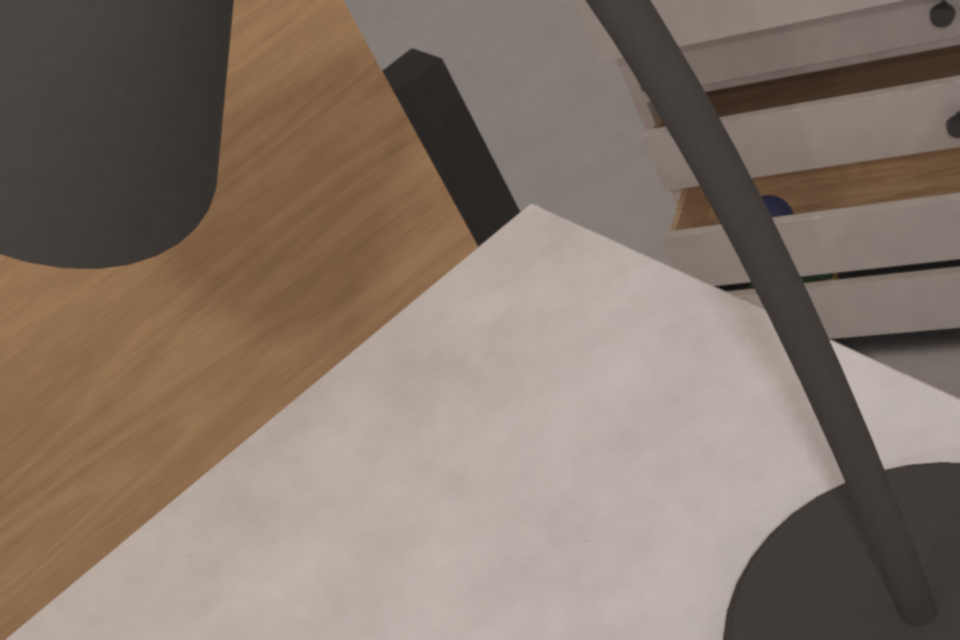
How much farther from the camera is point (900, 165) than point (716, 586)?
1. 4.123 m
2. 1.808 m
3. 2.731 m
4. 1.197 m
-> 4.
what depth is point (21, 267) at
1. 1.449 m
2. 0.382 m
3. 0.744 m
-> 3.
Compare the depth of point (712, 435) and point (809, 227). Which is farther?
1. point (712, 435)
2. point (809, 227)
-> 2.
